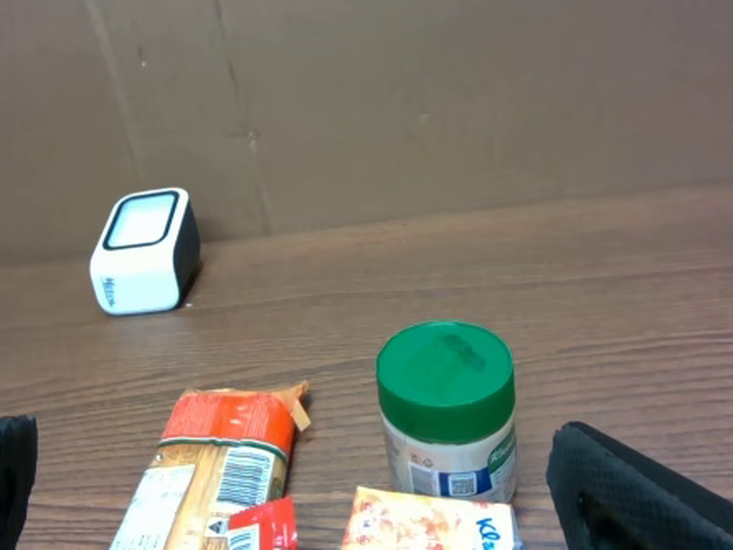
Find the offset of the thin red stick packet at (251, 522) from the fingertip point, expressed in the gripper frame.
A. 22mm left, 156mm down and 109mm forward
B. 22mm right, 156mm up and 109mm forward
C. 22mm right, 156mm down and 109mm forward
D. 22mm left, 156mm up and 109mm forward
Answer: A
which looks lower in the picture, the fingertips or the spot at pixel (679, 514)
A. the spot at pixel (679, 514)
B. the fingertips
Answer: A
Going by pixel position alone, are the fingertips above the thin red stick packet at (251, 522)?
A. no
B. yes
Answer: B
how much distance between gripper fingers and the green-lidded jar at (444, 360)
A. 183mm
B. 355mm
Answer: A
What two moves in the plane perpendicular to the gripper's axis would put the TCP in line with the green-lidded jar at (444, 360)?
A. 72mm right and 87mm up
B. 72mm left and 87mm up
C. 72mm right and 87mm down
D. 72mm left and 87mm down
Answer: C
